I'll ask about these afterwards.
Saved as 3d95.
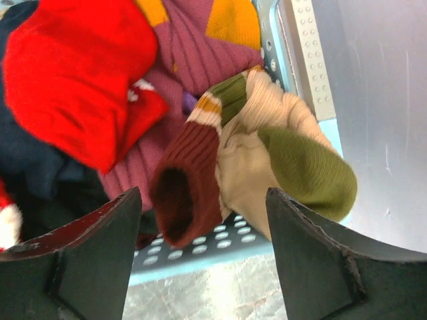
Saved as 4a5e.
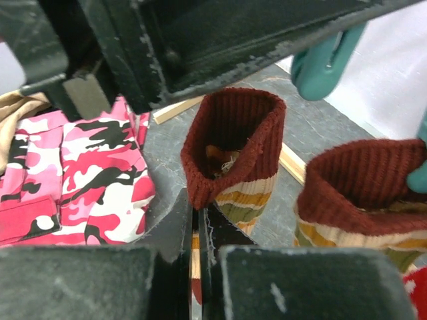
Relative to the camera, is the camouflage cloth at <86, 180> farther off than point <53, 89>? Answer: yes
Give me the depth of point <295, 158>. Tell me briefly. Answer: The depth is 514 mm.
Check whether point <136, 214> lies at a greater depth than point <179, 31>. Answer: yes
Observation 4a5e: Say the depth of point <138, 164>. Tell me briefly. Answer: Around 510 mm.
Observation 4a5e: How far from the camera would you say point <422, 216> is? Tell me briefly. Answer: It's roughly 118 mm from the lens.
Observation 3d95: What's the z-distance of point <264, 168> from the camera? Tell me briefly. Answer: 176 mm.
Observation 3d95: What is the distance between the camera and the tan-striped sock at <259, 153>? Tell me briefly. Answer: 175 mm.
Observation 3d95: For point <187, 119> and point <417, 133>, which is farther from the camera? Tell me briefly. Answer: My answer is point <187, 119>.
